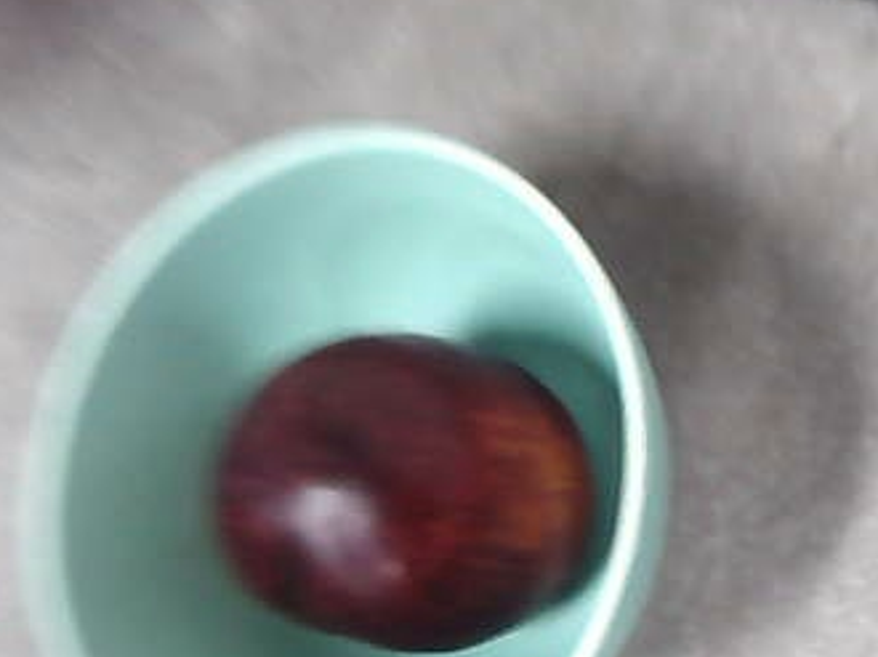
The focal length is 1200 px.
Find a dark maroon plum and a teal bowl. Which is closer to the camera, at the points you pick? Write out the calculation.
Dark maroon plum: pixel (403, 477), depth ~ 19.8 cm
Teal bowl: pixel (331, 232), depth ~ 22.4 cm
Comparison: 19.8 < 22.4
Closer: dark maroon plum
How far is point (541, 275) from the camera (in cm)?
22.2
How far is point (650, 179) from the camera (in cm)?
24.9
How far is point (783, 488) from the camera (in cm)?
22.9
